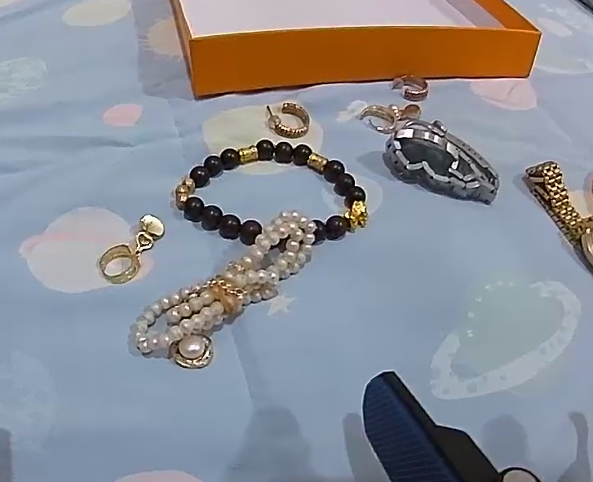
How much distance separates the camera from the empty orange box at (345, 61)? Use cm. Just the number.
24.1

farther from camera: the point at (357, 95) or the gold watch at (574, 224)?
point at (357, 95)

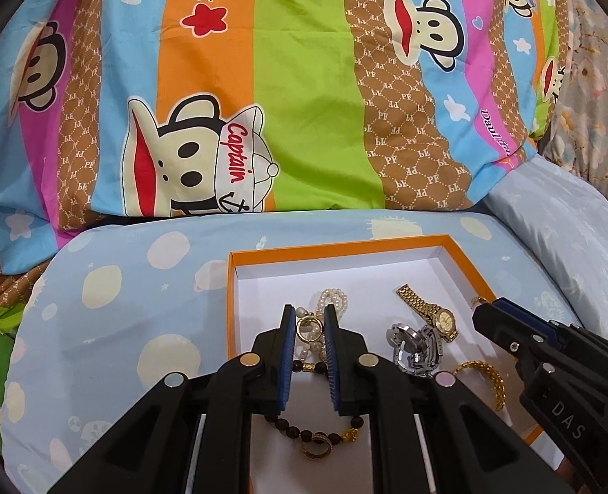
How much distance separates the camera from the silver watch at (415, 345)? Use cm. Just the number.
15.0

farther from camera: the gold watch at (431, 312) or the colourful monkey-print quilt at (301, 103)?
colourful monkey-print quilt

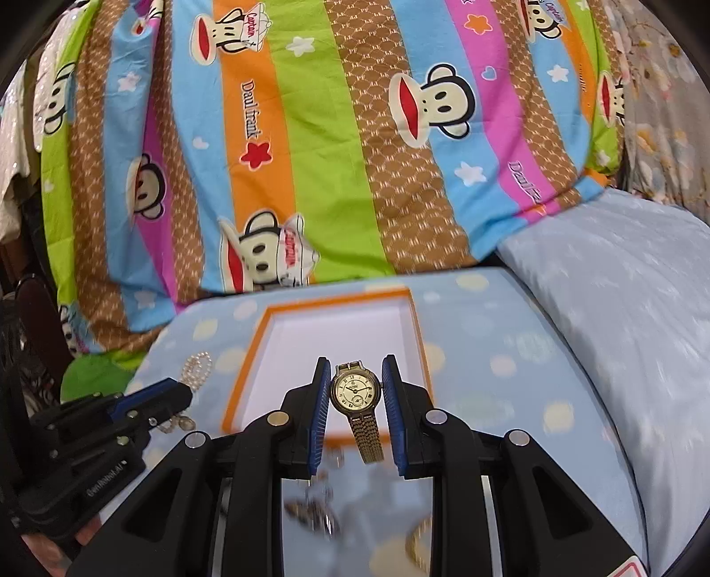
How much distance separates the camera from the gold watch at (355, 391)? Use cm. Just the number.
9.9

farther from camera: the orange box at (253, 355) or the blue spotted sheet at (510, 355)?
orange box

